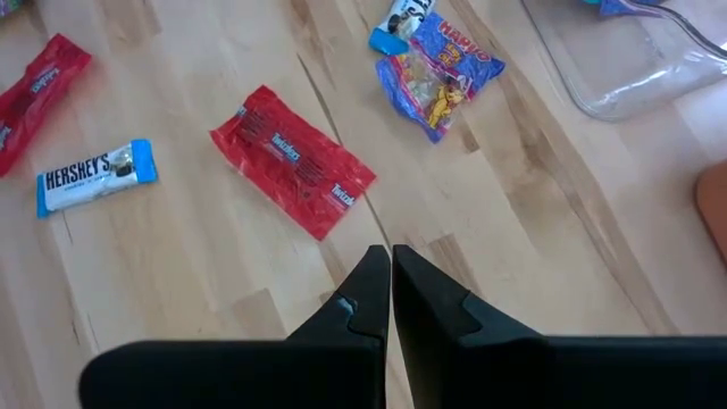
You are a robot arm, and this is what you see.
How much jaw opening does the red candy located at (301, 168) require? 57 millimetres
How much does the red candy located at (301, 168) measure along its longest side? 109 millimetres
